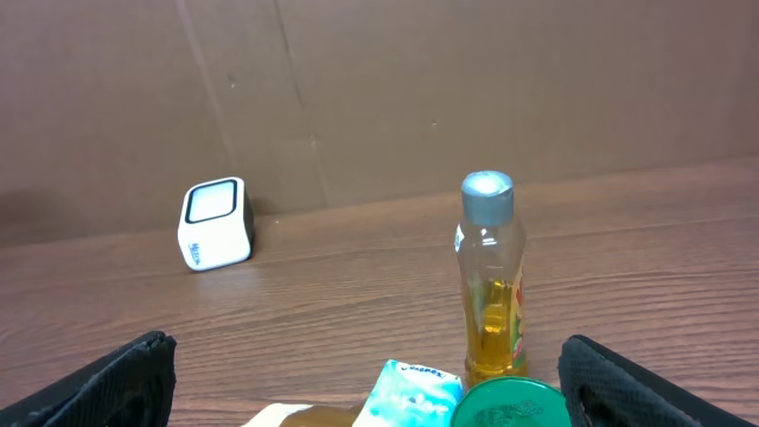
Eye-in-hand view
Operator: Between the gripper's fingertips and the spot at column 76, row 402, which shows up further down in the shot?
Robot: The spot at column 76, row 402
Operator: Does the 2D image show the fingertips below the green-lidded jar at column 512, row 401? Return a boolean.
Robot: False
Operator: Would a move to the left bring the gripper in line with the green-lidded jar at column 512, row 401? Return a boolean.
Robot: False
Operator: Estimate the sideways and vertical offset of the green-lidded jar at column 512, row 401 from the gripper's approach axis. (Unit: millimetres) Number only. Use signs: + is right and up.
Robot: [68, -94]
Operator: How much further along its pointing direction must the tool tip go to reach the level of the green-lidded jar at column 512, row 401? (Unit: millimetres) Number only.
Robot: 63
